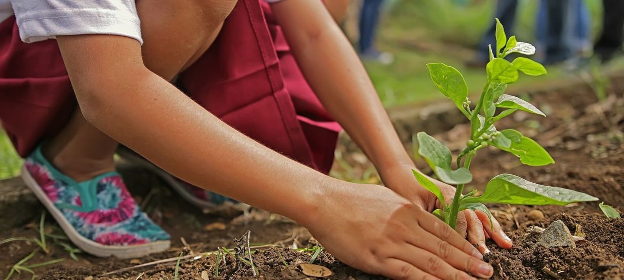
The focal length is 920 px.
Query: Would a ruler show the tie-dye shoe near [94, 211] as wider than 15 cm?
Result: No
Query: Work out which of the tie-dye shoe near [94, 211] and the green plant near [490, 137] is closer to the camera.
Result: green plant
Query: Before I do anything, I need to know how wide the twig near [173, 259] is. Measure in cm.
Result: 0.4
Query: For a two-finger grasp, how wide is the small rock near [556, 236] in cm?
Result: 3.1
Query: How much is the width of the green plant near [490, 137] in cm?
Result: 16.1
